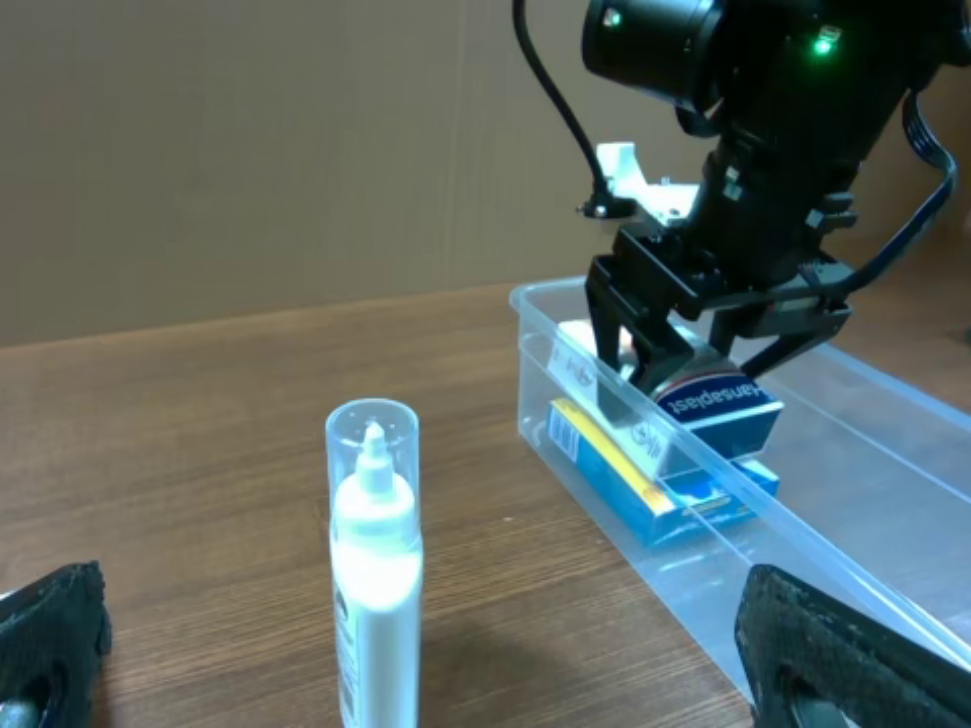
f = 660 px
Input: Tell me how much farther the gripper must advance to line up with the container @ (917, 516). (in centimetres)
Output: 18.0 cm
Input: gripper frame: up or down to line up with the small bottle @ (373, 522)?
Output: down
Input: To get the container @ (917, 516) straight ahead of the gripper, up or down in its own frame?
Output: down
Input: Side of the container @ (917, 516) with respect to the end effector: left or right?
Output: right
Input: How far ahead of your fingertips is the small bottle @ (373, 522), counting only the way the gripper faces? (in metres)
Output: 0.078 m
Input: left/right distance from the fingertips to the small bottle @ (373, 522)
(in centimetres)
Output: 1.5 cm to the left
